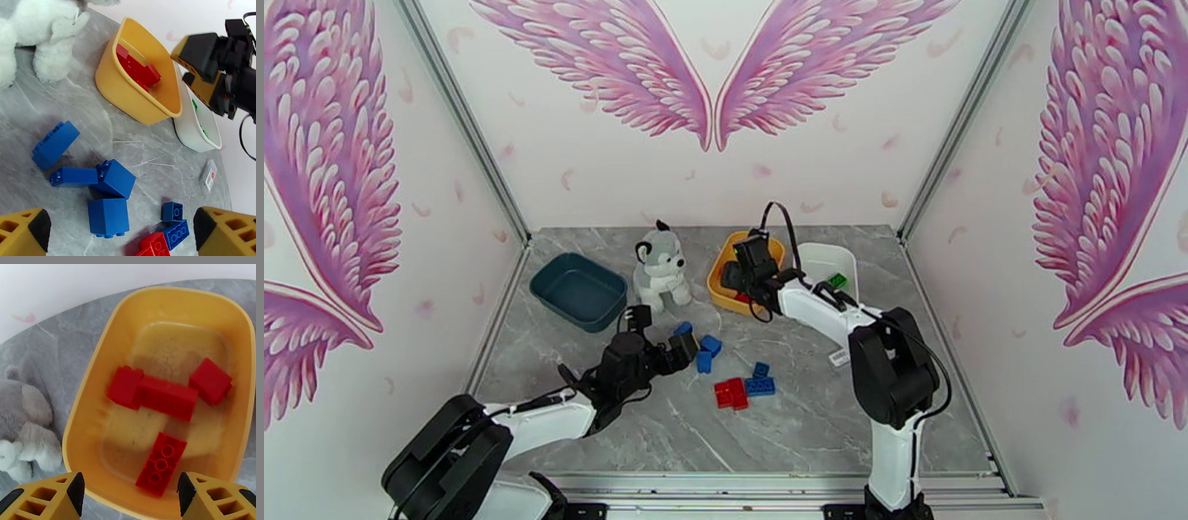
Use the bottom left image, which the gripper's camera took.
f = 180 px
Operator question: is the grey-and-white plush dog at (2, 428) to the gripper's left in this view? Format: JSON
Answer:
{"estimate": true}
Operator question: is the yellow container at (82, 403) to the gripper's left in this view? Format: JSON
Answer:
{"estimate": true}
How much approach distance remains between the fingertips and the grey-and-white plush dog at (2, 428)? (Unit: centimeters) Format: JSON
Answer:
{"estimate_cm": 6.1}
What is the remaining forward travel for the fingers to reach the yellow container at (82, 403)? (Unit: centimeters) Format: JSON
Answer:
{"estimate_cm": 9.5}
